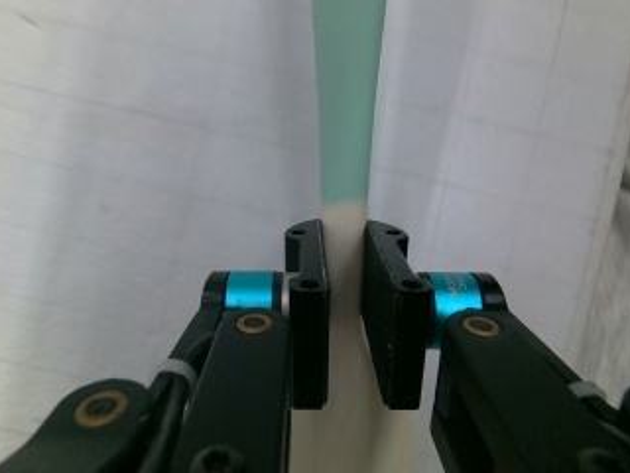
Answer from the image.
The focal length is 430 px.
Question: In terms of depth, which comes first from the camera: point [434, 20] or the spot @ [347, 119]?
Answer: the spot @ [347, 119]

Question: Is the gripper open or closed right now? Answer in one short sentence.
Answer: The gripper is closed on an object.

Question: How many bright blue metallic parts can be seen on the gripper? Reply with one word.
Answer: Two

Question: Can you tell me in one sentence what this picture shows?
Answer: A black gripper with blue metallic parts holds a long, narrow object that is pale green at the far end and cream-coloured nearer the camera, above a whitish surface with faint lines.

